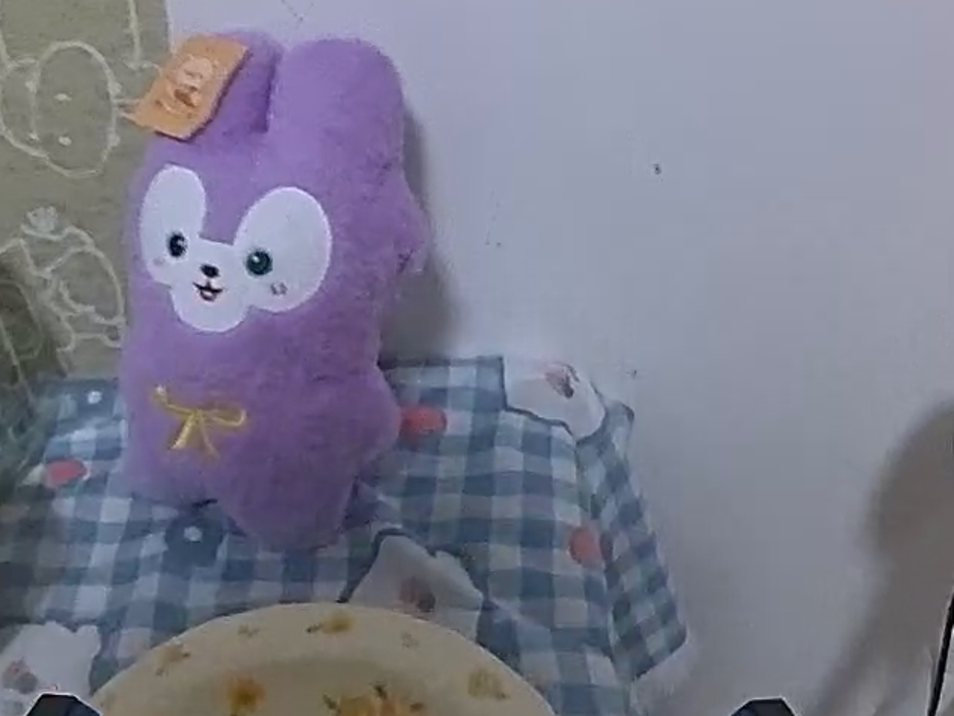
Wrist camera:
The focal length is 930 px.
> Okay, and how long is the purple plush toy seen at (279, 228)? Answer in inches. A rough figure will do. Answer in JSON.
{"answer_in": 9}
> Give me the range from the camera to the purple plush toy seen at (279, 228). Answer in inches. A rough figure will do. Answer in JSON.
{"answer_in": 14}
